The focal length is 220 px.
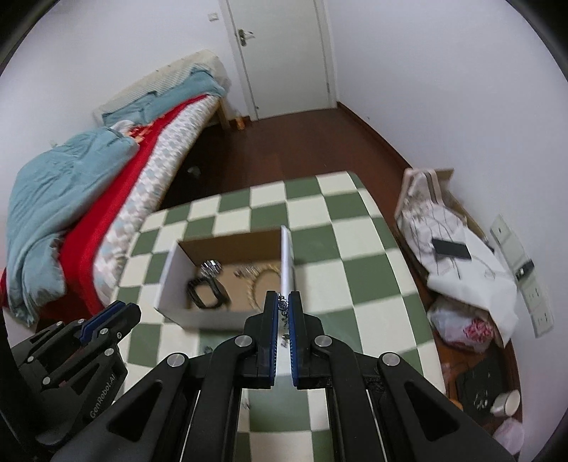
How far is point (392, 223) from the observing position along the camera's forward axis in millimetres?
920

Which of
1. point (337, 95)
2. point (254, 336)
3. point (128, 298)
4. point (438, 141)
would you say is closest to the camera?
point (254, 336)

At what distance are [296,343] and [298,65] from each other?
231.5cm

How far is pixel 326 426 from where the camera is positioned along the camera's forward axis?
18.4 cm

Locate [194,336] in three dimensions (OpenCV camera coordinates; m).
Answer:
(-0.131, 0.140, 0.286)

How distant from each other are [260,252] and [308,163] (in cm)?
113.3

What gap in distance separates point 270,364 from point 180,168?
6.140ft

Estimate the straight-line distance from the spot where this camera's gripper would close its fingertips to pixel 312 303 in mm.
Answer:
177

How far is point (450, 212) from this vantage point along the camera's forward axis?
64.7 cm

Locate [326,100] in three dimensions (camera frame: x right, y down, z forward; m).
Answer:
(0.463, -1.484, 1.919)

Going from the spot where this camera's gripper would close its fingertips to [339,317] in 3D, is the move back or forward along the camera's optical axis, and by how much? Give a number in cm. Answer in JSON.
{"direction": "forward", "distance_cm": 14.4}

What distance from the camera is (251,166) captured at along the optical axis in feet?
4.63

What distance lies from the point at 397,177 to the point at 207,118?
128.3cm

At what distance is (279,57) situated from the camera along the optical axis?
1.53m

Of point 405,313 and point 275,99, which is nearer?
point 405,313

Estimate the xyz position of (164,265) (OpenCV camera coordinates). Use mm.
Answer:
(-232, 46, 385)

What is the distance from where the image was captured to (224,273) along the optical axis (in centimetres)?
34.8

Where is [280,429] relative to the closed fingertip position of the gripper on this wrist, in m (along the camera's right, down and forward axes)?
(-0.004, 0.188, 0.060)

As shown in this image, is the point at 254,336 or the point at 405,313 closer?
the point at 254,336

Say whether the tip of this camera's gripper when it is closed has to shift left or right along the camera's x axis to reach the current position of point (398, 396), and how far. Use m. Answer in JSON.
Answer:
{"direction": "right", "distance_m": 0.031}

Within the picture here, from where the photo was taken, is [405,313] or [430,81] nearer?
[405,313]

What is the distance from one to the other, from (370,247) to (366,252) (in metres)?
0.01

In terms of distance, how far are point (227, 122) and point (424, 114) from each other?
1.85 metres

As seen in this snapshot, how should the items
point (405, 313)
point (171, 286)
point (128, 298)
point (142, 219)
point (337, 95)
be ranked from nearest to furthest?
point (405, 313) < point (171, 286) < point (128, 298) < point (142, 219) < point (337, 95)

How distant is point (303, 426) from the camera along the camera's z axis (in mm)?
189

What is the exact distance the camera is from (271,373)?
0.204 feet

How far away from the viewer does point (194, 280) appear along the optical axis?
1.085ft
